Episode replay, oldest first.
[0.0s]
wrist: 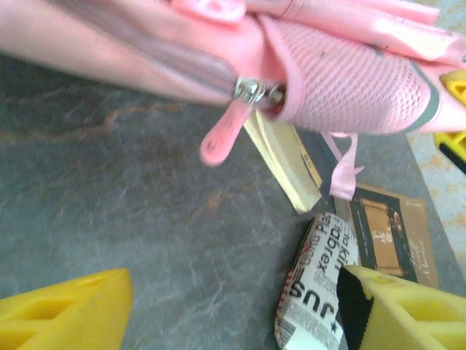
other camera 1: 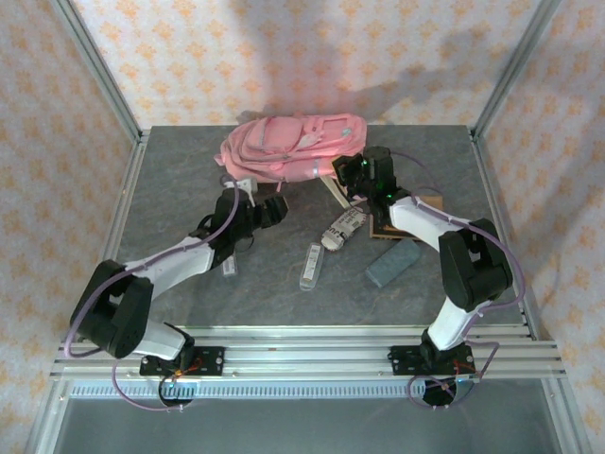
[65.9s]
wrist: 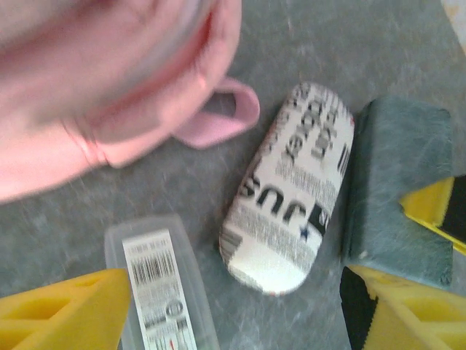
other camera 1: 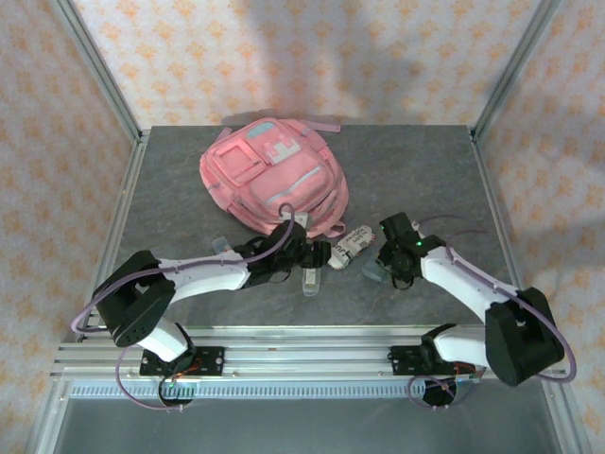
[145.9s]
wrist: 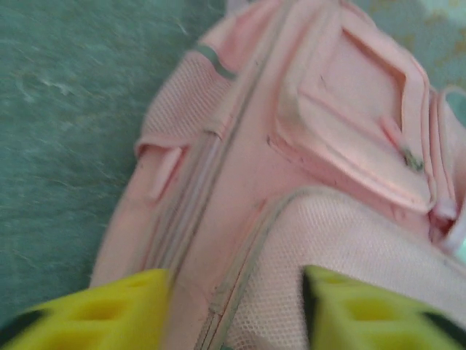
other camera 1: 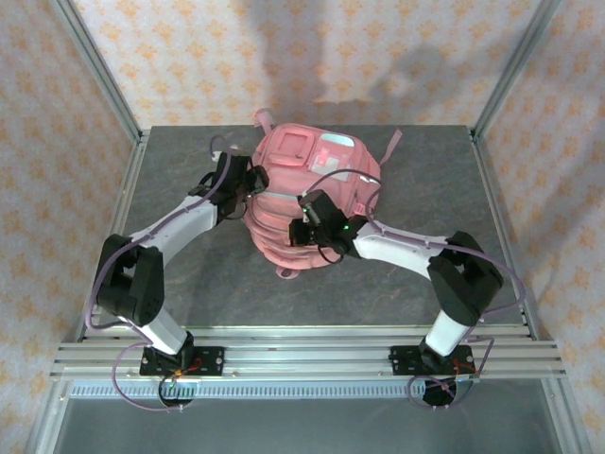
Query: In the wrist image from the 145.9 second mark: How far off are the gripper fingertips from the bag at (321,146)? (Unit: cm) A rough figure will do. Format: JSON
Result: {"estimate_cm": 8}
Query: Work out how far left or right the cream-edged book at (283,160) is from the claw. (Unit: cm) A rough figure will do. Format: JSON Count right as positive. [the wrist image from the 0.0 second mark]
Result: {"right_cm": 6}
